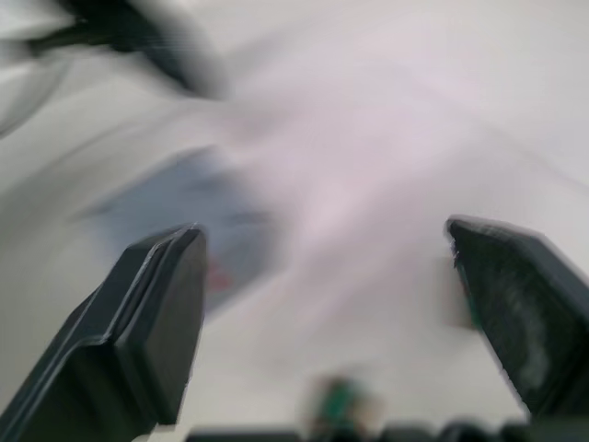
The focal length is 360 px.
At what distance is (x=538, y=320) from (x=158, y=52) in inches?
7.77

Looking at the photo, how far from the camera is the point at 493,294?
0.080 metres

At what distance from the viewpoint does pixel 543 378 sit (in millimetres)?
65

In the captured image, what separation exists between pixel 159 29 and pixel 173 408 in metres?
0.187

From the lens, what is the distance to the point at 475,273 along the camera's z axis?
0.291 feet

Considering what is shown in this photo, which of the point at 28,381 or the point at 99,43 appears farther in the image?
the point at 99,43

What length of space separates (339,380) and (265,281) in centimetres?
7.0

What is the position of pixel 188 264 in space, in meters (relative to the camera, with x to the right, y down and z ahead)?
(-0.024, 0.011, 0.080)

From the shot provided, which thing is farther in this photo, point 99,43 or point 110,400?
point 99,43

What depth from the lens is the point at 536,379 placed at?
67 millimetres

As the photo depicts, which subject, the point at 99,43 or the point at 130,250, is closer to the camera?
the point at 130,250

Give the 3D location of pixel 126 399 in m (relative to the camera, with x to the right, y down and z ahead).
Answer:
(-0.029, 0.031, 0.061)

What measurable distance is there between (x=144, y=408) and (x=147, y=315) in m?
0.017

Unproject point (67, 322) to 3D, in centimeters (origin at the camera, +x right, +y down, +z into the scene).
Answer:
(-3.9, 1.8, 6.0)

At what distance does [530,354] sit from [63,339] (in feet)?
0.273

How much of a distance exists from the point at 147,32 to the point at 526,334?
0.209m

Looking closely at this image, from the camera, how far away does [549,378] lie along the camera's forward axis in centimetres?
6.3

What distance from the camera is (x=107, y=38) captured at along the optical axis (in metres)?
0.202

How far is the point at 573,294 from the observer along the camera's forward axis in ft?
0.198

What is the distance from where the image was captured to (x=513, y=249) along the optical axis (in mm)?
73

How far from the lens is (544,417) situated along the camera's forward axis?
0.064m
